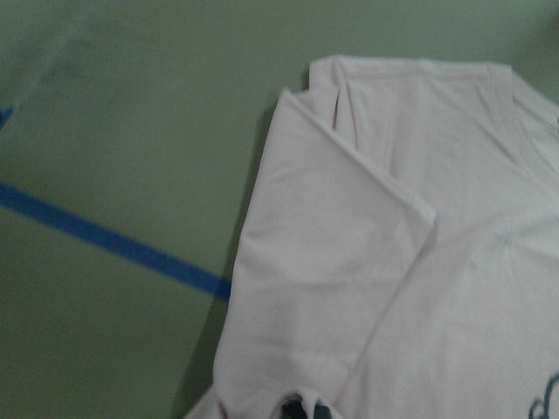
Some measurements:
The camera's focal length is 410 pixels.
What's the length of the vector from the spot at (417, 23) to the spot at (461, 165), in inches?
approximately 5.0 inches
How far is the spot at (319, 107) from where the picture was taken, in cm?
approximately 27.1 centimeters
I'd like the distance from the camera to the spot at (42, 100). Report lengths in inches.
approximately 9.0 inches
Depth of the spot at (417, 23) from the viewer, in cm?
approximately 32.7 centimeters
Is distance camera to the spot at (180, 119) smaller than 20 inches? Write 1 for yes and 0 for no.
1
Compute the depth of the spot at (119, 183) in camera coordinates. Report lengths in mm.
approximately 222 millimeters
